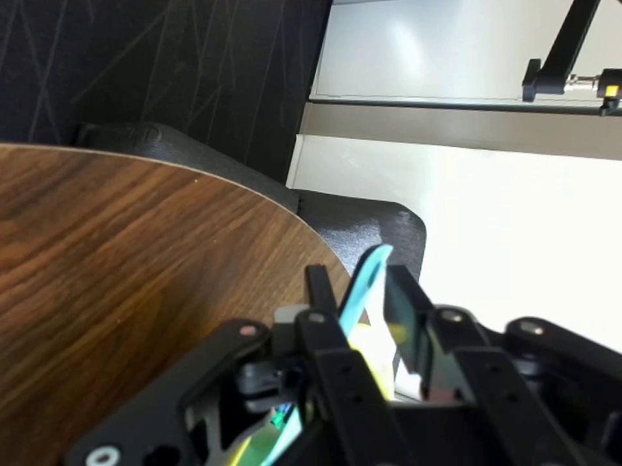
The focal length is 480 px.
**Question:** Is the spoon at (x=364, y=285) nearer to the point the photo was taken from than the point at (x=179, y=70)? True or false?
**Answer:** true

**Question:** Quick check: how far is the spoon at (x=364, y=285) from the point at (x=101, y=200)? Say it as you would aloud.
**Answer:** nine centimetres

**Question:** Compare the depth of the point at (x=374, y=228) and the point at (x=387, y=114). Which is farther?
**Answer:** the point at (x=387, y=114)

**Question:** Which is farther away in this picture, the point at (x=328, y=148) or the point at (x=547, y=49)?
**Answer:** the point at (x=328, y=148)

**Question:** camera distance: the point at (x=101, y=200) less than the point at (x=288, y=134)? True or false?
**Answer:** true

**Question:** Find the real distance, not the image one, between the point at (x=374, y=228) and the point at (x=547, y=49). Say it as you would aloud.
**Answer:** ninety-eight centimetres

